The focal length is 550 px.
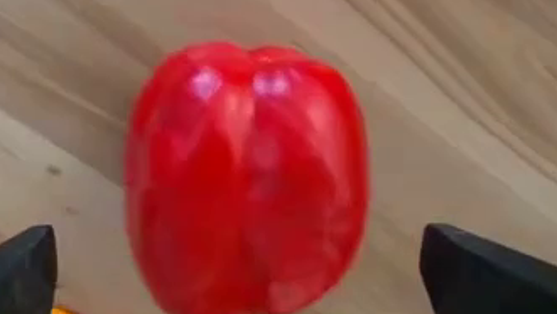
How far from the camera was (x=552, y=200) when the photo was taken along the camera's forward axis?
0.780 ft

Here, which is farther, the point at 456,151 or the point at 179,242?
the point at 456,151

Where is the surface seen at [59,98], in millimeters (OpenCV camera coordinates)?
(-82, -22, 195)

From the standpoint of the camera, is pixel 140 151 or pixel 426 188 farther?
pixel 426 188

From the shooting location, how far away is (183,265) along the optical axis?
0.150 meters

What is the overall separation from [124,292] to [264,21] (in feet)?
0.402

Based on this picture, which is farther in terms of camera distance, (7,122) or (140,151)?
(7,122)

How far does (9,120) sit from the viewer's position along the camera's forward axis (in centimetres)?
19.4

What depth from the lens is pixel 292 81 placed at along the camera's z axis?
14.9 centimetres

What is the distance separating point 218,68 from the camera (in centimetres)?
15.0

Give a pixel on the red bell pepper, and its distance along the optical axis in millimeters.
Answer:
(248, 179), 145 millimeters

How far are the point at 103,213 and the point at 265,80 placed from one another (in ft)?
0.328

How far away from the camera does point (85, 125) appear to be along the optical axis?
0.654 ft

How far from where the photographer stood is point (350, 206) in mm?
157

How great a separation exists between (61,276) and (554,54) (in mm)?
210

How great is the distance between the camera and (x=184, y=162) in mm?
144

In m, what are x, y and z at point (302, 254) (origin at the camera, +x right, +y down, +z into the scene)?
(0.006, 0.027, 0.154)

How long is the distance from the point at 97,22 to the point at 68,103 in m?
0.032
